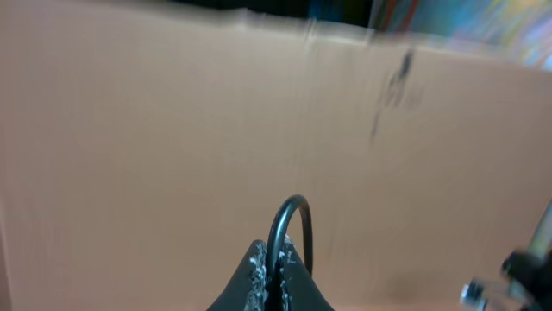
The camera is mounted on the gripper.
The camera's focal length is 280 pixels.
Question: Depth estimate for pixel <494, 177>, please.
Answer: 0.82 meters

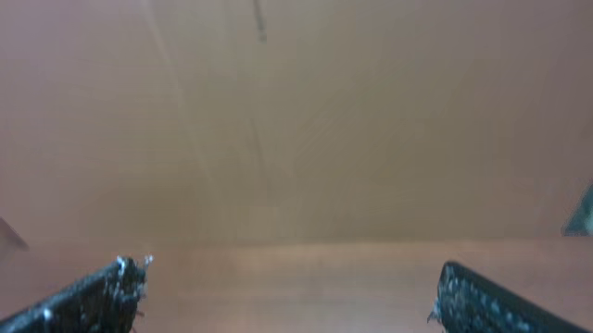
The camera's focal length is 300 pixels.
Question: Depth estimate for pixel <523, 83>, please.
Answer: 0.51 meters

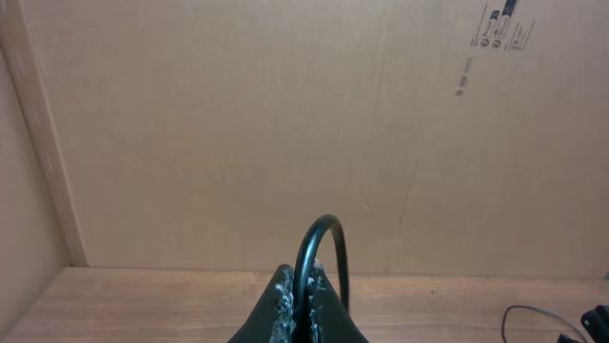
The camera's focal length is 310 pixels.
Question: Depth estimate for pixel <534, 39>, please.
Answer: 0.62 meters

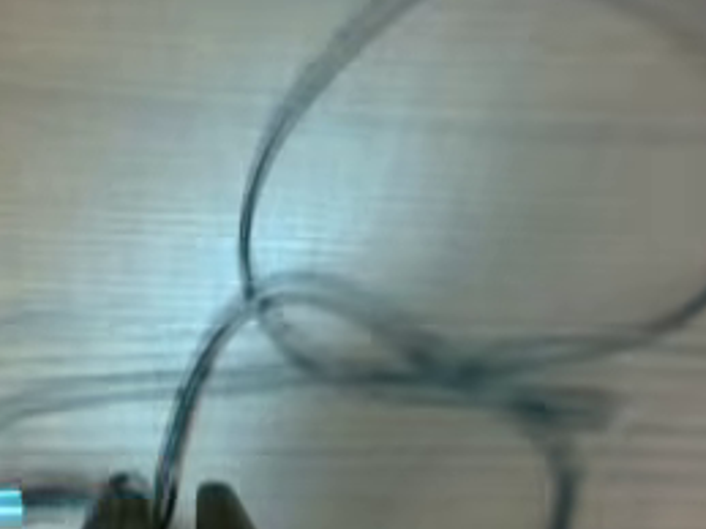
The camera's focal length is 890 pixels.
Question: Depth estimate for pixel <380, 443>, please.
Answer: 0.37 meters

